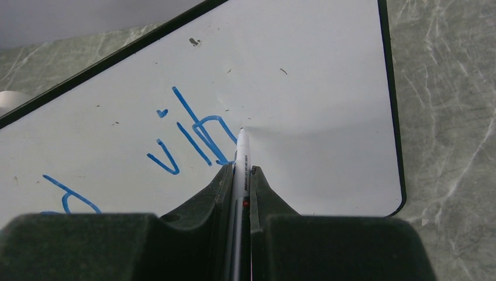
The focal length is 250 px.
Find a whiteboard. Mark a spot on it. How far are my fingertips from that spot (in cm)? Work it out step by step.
Where the fingertips would meet: at (242, 171), depth ~ 14.9 cm
Whiteboard: at (271, 67), depth ~ 17.9 cm
Forward = object depth - fingertip depth = 17.9 - 14.9 = 3.0 cm
Right of the fingertips ~ 1.9 cm
Down from the fingertips ~ -6.9 cm
Distance = sqrt(forward**2 + right**2 + down**2) = sqrt(3.0**2 + 1.9**2 + (-6.9)**2) = 7.8 cm
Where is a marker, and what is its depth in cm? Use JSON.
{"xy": [233, 252], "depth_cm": 8.4}
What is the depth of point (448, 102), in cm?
35.3
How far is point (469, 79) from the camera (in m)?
0.357
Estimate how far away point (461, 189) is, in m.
0.319
